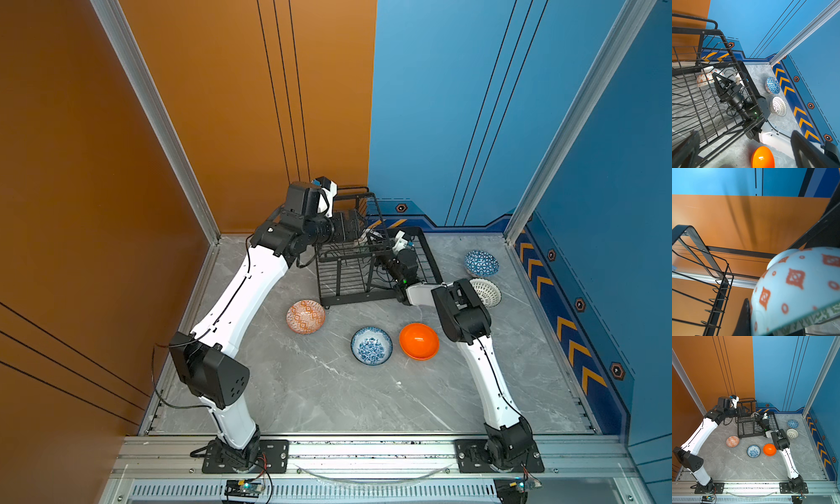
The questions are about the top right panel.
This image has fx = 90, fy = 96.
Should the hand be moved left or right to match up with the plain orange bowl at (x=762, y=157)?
Right
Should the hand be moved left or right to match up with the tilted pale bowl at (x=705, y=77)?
Left
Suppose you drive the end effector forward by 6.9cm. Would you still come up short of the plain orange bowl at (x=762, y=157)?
Yes
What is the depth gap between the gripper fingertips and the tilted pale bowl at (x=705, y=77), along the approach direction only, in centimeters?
About 26.3cm
